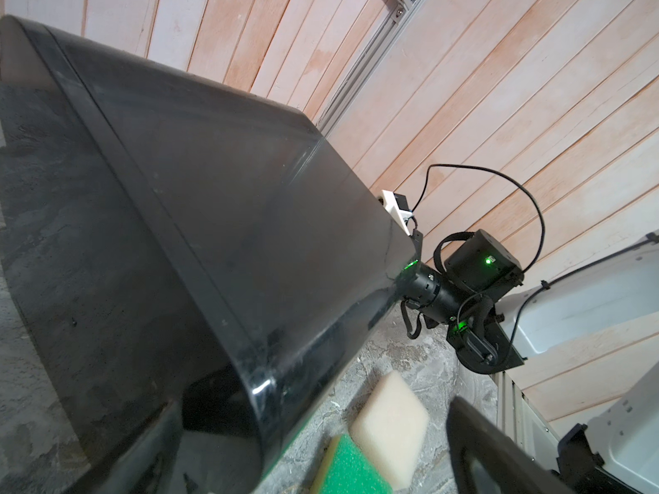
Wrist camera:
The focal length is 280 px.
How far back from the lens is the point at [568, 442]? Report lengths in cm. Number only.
40.1
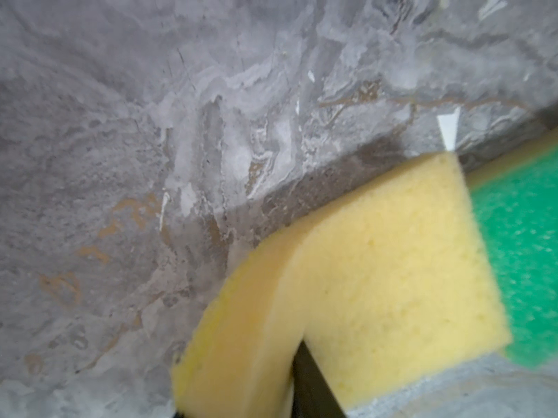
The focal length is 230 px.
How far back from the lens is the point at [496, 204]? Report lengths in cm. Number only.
9.7
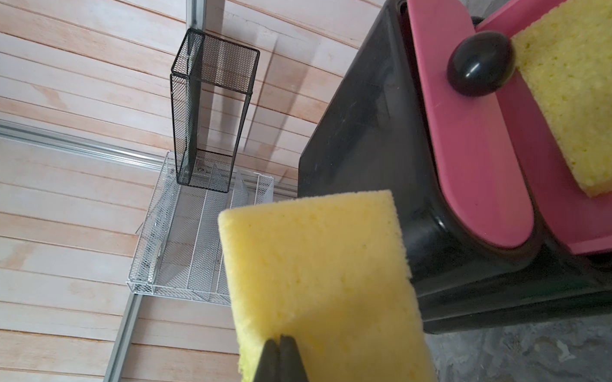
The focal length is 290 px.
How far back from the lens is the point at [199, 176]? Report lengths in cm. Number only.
73.6
